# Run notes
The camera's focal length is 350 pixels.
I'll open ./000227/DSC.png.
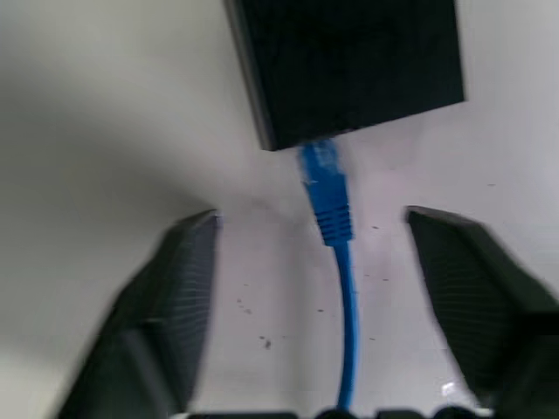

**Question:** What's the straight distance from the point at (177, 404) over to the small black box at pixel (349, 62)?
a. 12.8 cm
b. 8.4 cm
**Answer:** b

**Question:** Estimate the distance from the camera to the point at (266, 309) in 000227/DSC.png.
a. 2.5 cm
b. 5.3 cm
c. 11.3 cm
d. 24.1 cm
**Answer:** c

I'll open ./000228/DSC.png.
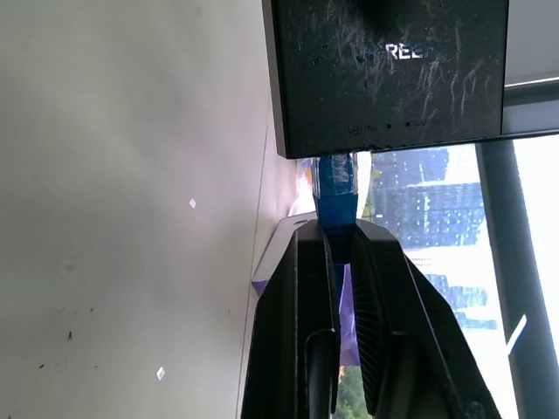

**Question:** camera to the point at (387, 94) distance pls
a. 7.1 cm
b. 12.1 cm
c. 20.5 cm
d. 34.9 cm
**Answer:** a

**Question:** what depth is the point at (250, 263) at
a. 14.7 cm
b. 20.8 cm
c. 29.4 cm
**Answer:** c

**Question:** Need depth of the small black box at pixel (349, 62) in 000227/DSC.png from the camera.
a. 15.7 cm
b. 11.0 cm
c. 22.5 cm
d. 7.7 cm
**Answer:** d

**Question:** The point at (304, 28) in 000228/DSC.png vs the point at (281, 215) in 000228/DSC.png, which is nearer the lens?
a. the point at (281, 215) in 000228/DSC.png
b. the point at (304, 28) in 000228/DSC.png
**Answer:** b

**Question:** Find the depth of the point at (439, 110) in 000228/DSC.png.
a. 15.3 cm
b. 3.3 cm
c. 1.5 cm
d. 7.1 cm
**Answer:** d

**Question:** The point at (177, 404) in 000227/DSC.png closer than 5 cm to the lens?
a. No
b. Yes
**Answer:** a

